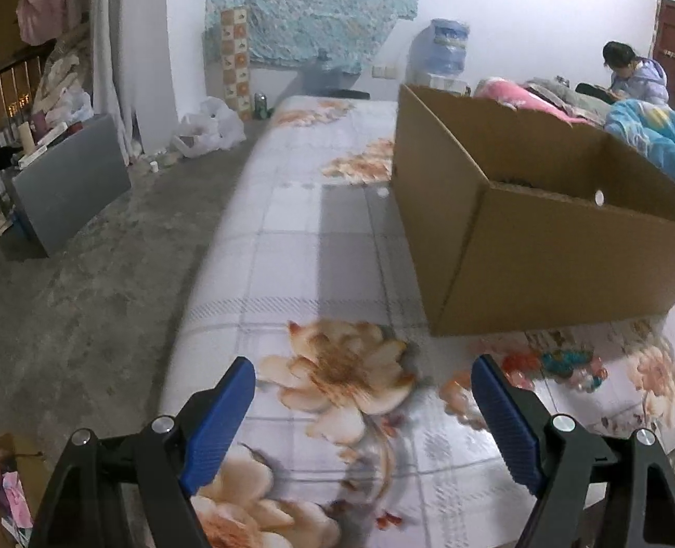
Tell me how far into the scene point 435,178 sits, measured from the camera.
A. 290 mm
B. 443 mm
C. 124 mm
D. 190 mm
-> D.
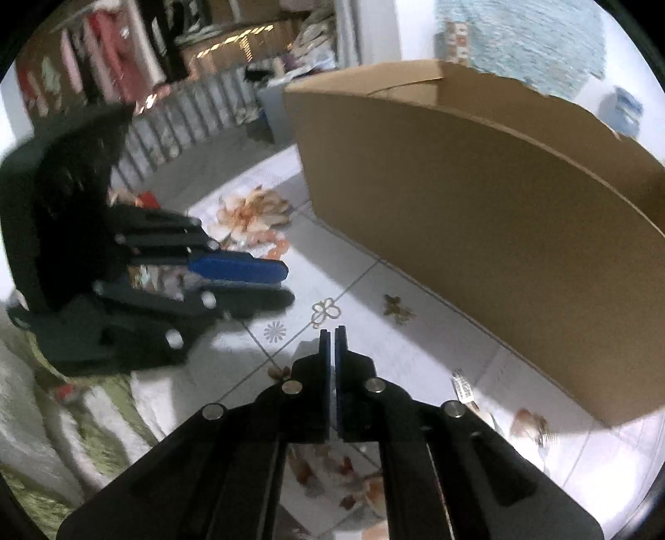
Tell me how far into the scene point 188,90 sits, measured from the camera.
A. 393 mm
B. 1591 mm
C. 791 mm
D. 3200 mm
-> B.
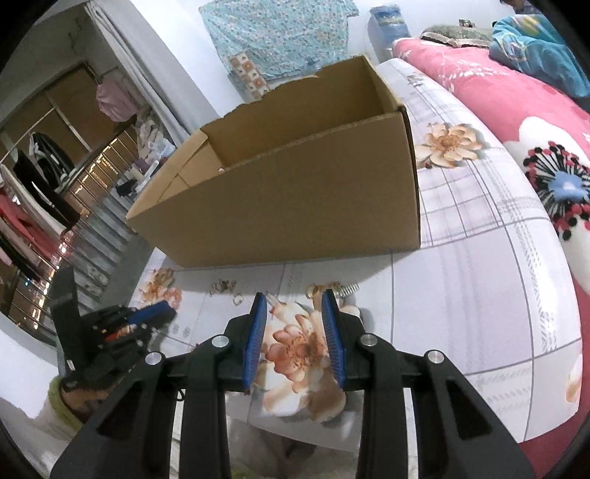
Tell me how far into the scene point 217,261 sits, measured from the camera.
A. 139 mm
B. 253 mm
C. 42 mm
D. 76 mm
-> B.
